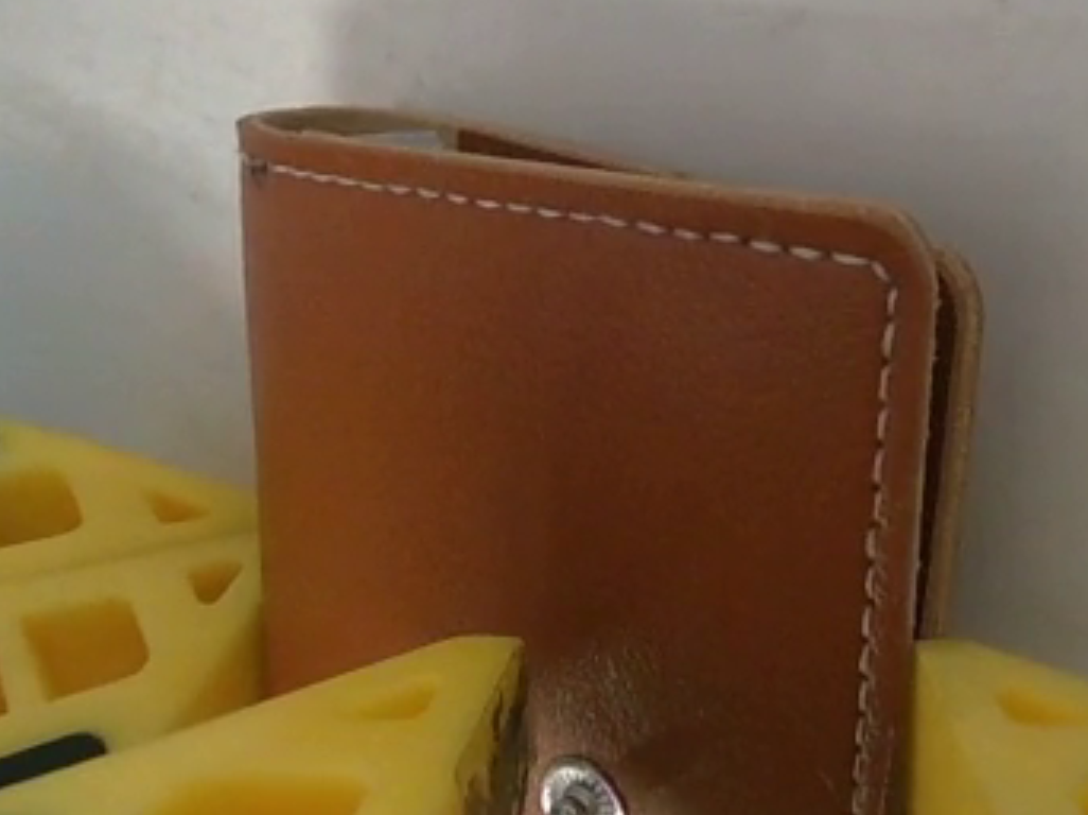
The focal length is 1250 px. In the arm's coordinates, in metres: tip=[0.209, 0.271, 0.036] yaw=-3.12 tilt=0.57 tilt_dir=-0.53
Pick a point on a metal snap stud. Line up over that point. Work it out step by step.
Metal snap stud: pixel (580, 803)
Spot straight below the gripper: (724, 686)
Error right in the picture ≈ -0.014 m
Error up in the picture ≈ -0.015 m
Picture right, in the arm's axes = (cos(yaw), sin(yaw)) = (cos(-3.12), sin(-3.12)) = (-1.000, -0.022)
Picture up, in the arm's axes = (-sin(yaw), cos(yaw)) = (0.022, -1.000)
Move = error right × picture right + error up × picture up = -0.014 × (-1.000, -0.022) + (-0.015) × (0.022, -1.000) = (0.014, 0.015) m
New position = tip + move = (0.209, 0.271) + (0.014, 0.015) = (0.223, 0.286) m
Length of the move = √(0.014² + 0.015²) = 0.021 m
Lined up to begin with (within 0.02 m)? 0.021 ≥ 0.02, so no
